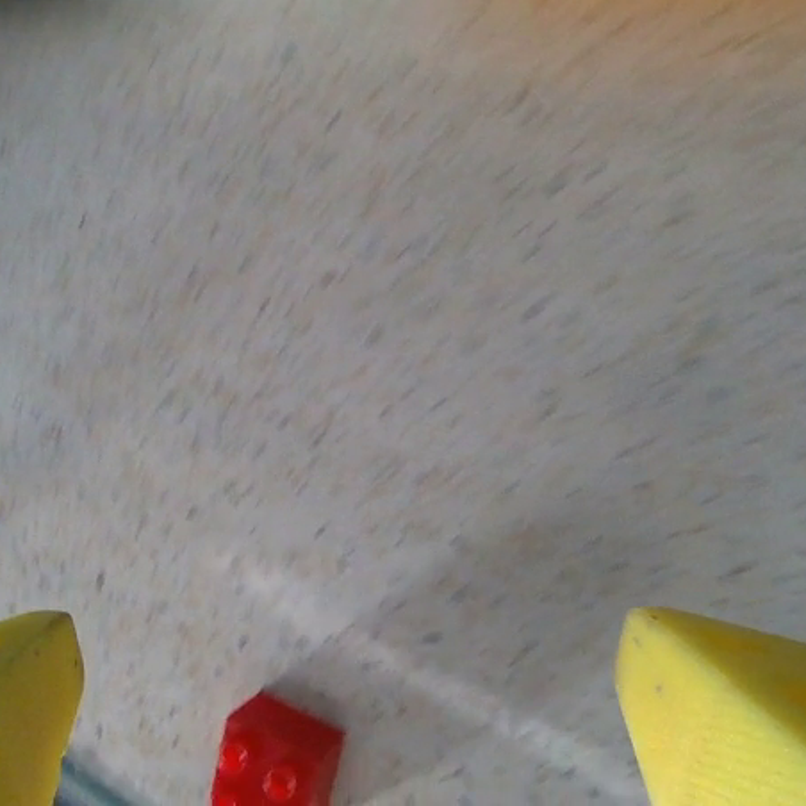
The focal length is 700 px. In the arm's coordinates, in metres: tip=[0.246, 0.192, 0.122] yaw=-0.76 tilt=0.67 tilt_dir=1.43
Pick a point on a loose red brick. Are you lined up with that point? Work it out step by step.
Loose red brick: pixel (275, 758)
Where the gripper would land if lowered vertically: (509, 534)
Offset right in the image ≈ -0.066 m
Offset up in the image ≈ -0.066 m
Image right, in the arm's axes = (cos(yaw), sin(yaw)) = (cos(-0.76), sin(-0.76)) = (0.725, -0.689)
Image up, in the arm's axes = (-sin(yaw), cos(yaw)) = (0.689, 0.725)
Move = offset right × image right + offset up × image up = -0.066 × (0.725, -0.689) + (-0.066) × (0.689, 0.725) = (-0.093, -0.002) m
New position = tip + move = (0.246, 0.192) + (-0.093, -0.002) = (0.153, 0.190) m
Distance to move = √((-0.093)² + (-0.002)²) = 0.093 m
Lined up (within 0.02 m)? 0.093 ≥ 0.02, so no
